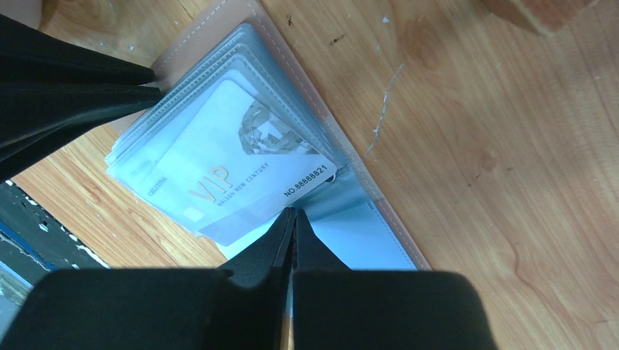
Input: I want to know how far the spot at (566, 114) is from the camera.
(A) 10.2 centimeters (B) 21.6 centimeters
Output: A
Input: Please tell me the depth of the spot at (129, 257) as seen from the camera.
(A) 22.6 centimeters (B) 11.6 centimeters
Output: A
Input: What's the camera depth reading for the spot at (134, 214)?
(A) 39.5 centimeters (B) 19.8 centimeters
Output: B
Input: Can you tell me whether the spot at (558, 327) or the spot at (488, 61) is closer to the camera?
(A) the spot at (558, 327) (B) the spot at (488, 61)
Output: B
